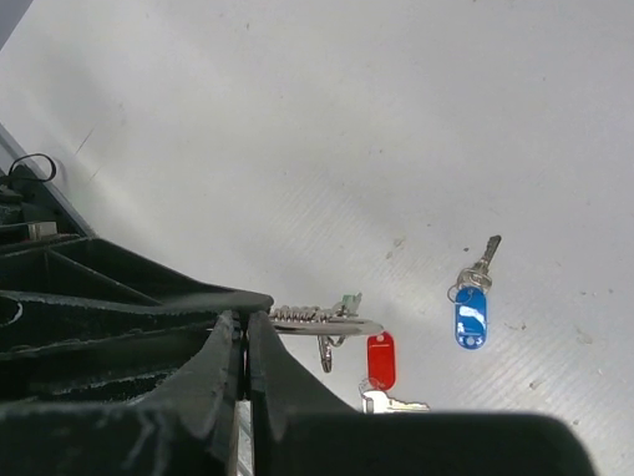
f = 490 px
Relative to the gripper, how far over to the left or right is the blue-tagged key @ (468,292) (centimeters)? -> 17.5 to the right
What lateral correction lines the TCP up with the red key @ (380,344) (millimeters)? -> 110 to the right
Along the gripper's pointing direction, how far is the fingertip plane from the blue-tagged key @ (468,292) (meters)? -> 0.147
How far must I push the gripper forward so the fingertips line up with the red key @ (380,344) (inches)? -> 5.0
